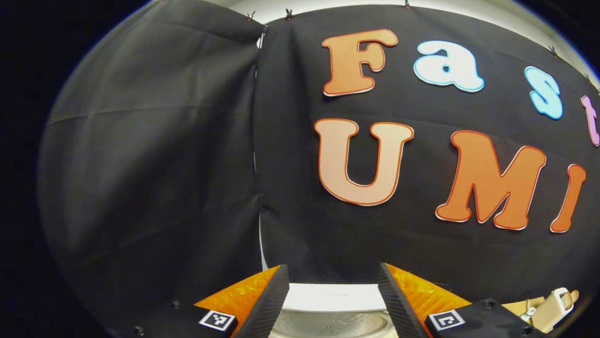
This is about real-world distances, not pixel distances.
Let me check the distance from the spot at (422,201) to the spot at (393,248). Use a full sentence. The segment joining the spot at (422,201) and the spot at (393,248) has a length of 21.3 centimetres.
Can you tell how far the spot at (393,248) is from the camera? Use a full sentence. In this image, the depth of the spot at (393,248) is roughly 56.2 centimetres.
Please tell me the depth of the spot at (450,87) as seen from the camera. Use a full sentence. The distance from the camera to the spot at (450,87) is 42.3 centimetres.
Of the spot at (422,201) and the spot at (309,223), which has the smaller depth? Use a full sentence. Between the spot at (422,201) and the spot at (309,223), the one more in the foreground is the spot at (422,201).
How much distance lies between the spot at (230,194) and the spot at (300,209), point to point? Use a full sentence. The estimated distance from the spot at (300,209) to the spot at (230,194) is 30.1 centimetres.
